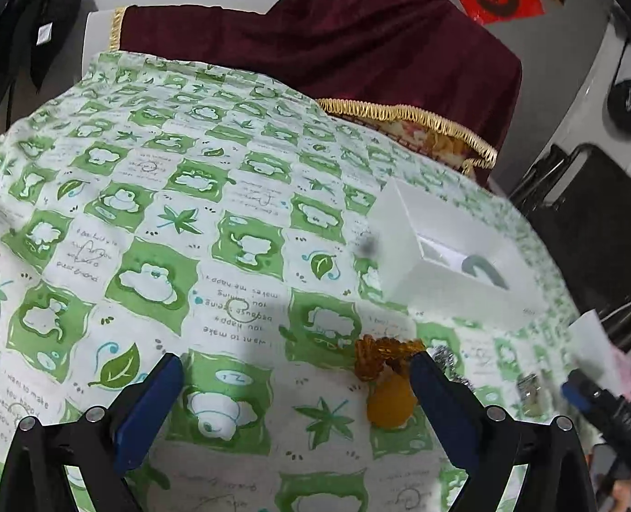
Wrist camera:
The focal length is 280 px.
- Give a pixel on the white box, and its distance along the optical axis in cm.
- 447,267, 16 cm
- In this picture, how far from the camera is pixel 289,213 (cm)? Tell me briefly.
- That's 20 cm.
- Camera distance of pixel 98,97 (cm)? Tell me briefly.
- The camera is 24 cm from pixel 98,97.
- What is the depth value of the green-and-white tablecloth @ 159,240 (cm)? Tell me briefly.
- The green-and-white tablecloth @ 159,240 sits about 14 cm away.
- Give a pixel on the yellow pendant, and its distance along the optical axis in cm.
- 385,377, 13 cm
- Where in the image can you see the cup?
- The camera can't see the cup from here.
